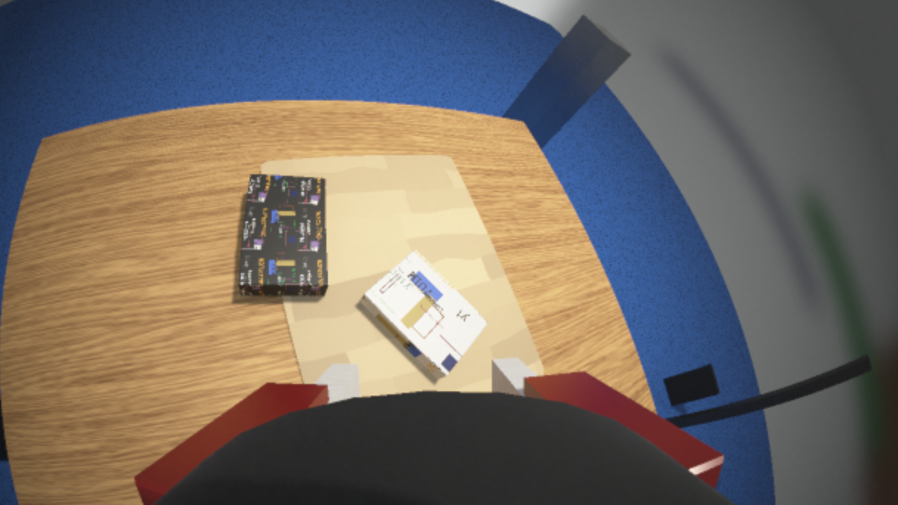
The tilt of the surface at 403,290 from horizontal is 0°.
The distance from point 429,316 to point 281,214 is 0.182 m.
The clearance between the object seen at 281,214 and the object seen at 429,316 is 0.036 m.
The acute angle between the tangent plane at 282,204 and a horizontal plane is 0°.
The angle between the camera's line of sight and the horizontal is 50°.
